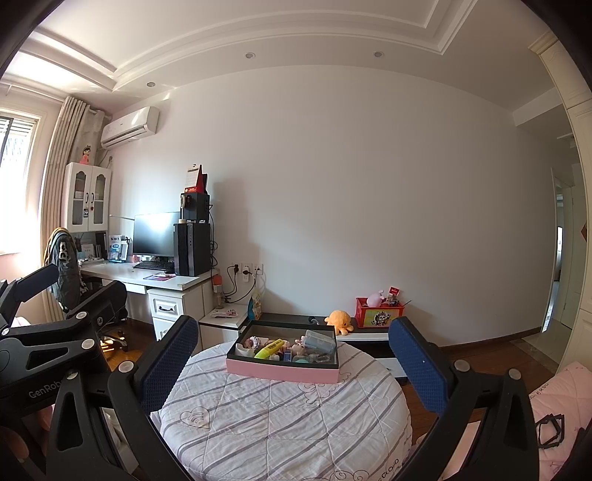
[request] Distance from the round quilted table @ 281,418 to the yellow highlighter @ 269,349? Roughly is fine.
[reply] Roughly 20 centimeters in a straight line.
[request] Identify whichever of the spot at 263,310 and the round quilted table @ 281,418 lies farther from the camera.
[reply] I'd go with the spot at 263,310.
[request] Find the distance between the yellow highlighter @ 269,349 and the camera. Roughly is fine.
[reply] About 55 centimeters.
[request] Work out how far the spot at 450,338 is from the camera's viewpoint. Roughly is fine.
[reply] Its depth is about 164 centimeters.
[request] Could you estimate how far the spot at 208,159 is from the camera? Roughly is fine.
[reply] I'd say 174 centimeters.
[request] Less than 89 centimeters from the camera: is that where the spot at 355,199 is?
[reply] no
